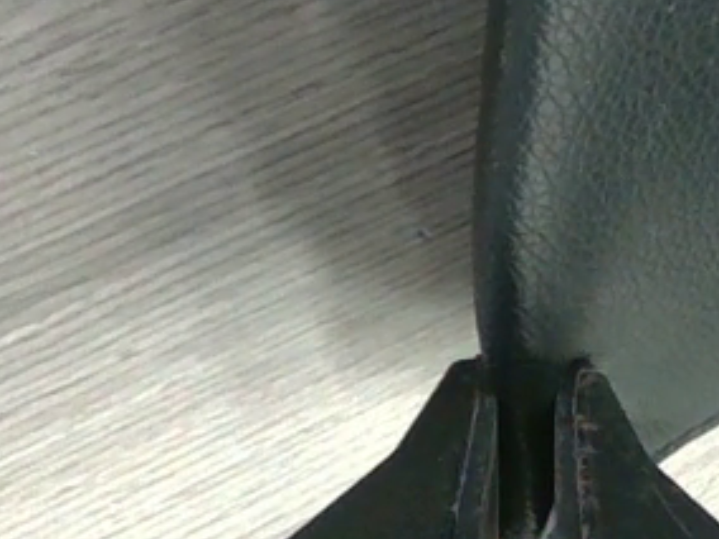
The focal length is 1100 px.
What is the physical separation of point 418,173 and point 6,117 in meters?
0.057

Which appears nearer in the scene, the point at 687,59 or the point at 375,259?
the point at 687,59

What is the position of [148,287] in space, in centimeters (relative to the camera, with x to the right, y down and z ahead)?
(-2.9, 0.2, 16.3)

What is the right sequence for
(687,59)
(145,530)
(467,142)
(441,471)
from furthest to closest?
(145,530) > (467,142) > (687,59) > (441,471)

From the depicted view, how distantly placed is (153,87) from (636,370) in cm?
7.9

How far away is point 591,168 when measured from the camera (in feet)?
0.462

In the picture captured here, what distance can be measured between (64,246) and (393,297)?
2.00 inches

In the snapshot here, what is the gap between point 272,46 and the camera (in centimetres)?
14.9

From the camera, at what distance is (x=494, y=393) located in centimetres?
14.5

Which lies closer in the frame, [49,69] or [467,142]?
[49,69]

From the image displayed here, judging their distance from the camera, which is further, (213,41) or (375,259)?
(375,259)

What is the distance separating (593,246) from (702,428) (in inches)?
2.03

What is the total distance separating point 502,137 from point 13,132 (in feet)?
0.201

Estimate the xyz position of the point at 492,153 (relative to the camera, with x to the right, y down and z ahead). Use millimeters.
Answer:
(17, -15, 140)

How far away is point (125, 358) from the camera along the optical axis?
0.168 meters

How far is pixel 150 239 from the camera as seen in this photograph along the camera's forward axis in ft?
0.522

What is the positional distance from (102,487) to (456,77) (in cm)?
8.4

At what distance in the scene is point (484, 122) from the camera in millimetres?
142

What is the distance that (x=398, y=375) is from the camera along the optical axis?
7.36 inches

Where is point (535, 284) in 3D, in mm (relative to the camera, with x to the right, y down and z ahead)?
(24, 2, 144)

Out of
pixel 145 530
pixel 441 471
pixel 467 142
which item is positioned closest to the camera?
pixel 441 471

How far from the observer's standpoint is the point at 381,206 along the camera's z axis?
6.61 inches

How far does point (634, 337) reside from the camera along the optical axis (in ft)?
0.517
